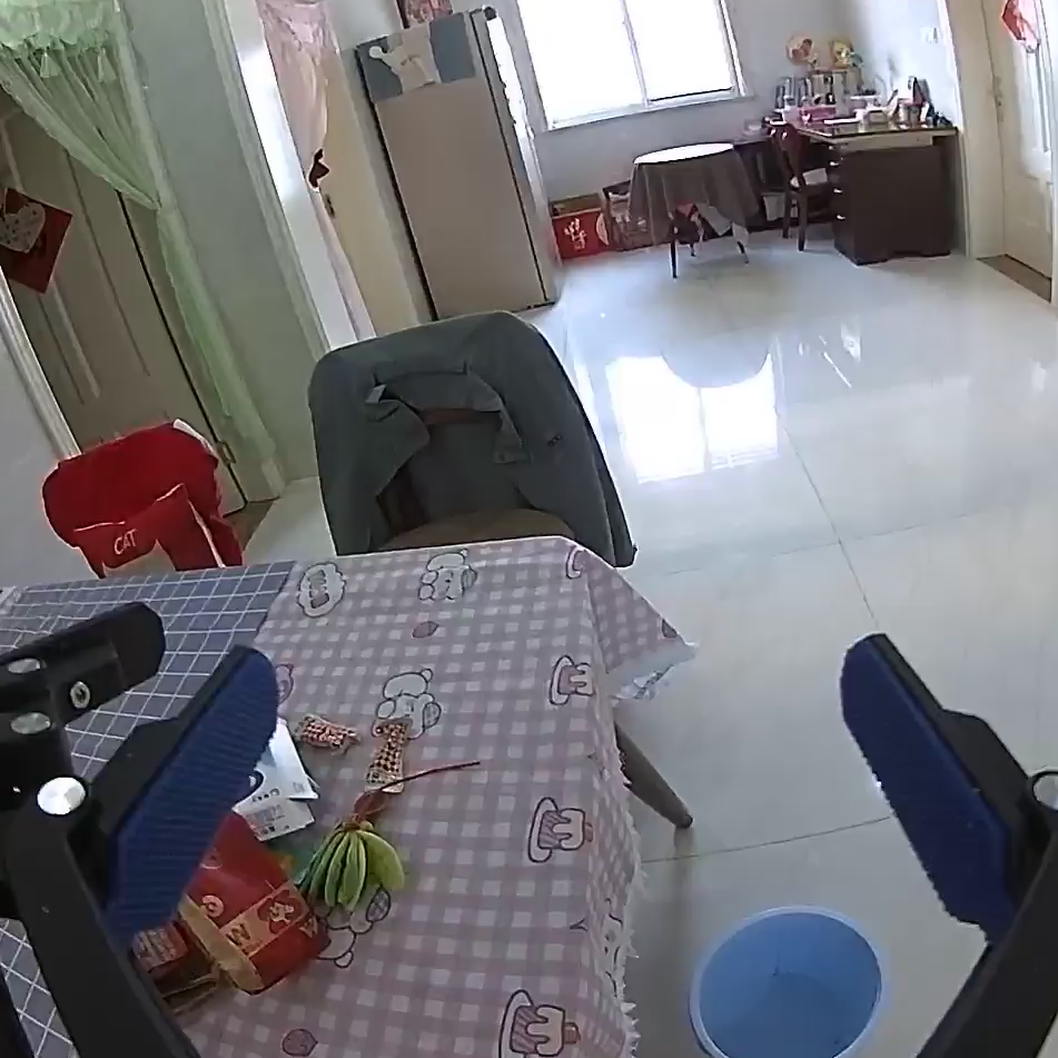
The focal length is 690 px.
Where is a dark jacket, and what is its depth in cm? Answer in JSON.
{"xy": [530, 450], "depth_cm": 129.0}
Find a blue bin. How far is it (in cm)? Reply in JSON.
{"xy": [783, 997], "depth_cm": 69.9}
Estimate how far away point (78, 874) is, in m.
0.051
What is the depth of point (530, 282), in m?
3.888
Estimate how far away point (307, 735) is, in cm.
54.0
